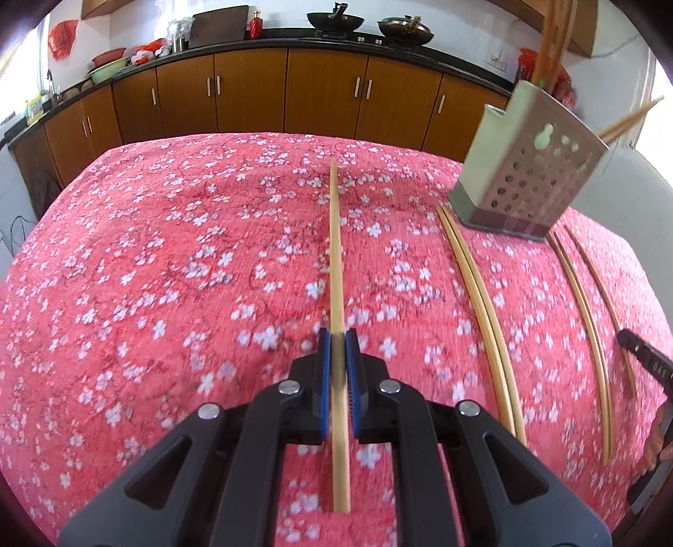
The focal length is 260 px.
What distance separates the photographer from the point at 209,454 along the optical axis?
0.05 meters

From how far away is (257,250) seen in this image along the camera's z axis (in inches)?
6.38

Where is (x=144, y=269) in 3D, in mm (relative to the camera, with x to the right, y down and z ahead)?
(-128, -4, 140)

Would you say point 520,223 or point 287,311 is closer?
point 287,311

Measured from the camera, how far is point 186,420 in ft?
0.19

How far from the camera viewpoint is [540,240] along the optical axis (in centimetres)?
22.5

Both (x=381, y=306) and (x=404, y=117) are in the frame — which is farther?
(x=404, y=117)

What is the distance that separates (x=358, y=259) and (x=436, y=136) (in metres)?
1.40

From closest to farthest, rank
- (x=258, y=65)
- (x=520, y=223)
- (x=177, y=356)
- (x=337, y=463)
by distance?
1. (x=337, y=463)
2. (x=177, y=356)
3. (x=520, y=223)
4. (x=258, y=65)

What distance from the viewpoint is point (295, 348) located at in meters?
0.13

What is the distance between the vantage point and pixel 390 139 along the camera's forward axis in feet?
4.12

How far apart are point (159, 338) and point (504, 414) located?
197 mm

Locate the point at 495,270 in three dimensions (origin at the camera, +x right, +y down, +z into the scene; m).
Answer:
(0.130, -0.004, 0.180)

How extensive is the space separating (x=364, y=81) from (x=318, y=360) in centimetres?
134.0

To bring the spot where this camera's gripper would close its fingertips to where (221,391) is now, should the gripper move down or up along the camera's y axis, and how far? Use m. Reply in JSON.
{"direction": "down", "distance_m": 0.020}

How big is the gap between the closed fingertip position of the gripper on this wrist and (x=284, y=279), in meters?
0.05

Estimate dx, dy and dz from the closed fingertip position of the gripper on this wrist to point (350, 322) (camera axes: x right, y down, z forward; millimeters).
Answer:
(9, -9, 9)

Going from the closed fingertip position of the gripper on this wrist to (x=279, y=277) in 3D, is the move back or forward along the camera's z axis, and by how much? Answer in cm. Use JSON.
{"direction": "forward", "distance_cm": 2.0}

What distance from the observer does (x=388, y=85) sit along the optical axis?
1006 millimetres

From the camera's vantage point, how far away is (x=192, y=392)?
0.10 metres

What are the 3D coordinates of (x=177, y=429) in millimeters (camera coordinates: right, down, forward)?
(-45, 44, 53)

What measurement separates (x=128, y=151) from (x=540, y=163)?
18.98 inches

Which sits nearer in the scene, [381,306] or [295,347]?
[295,347]

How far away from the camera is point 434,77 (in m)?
0.94

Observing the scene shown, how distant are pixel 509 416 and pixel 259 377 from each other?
5.45 inches

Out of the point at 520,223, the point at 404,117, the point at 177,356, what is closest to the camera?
the point at 177,356

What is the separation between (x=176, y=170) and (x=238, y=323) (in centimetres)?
19.7
